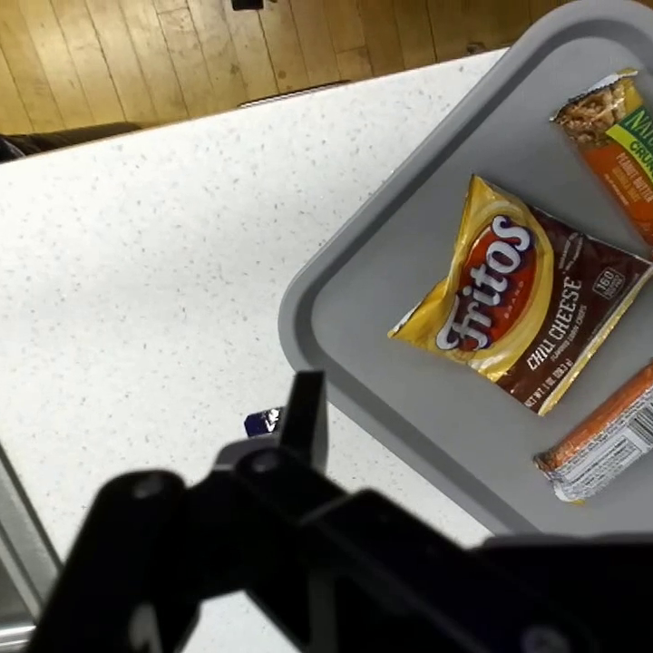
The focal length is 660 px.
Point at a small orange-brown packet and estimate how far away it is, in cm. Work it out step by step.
Position in the image: (634, 418)
Endpoints: (598, 407), (639, 456)
Apparent size = sqrt((639 - 598)**2 + (456 - 407)**2) = 64 px
True size ~ 4.2 cm
Depth = focal length * true size / apparent size = 660 * 4.2 / 64 = 43.3 cm
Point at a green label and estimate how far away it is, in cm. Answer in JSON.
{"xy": [634, 132], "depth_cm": 37.4}
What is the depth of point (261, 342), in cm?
45.7
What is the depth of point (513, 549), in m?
0.09
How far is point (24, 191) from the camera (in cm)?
41.8
